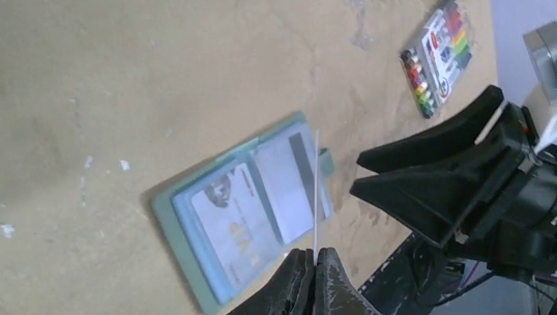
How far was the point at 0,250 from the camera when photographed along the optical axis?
0.252 m

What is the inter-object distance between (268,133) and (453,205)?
0.158 m

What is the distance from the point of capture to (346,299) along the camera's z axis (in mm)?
93

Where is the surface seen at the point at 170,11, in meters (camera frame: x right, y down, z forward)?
(-0.070, -0.096, 0.312)

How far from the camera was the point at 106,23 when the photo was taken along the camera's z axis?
0.934 ft

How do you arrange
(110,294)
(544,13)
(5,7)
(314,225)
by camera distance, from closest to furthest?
(5,7)
(110,294)
(314,225)
(544,13)

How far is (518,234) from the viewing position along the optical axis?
18.99 inches

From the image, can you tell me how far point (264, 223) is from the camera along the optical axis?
1.180 feet

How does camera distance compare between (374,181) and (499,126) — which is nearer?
(499,126)

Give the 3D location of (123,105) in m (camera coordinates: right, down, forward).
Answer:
(-0.095, -0.032, 0.294)

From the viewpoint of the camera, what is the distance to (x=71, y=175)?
0.274m

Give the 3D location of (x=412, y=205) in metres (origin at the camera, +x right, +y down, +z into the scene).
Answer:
(0.100, 0.036, 0.321)

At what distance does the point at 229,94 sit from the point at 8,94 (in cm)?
14.0

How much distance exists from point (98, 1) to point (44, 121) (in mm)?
77

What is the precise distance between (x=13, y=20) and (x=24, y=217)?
0.103m

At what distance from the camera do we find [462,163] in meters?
0.285

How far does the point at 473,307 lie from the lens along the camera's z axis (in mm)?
678

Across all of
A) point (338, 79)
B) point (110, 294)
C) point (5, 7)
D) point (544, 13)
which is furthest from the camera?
point (544, 13)

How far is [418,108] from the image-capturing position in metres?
0.537

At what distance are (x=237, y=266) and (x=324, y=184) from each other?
120 millimetres

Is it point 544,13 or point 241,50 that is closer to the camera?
point 241,50

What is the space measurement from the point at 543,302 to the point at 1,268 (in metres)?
1.078

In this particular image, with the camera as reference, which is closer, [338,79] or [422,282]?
[338,79]
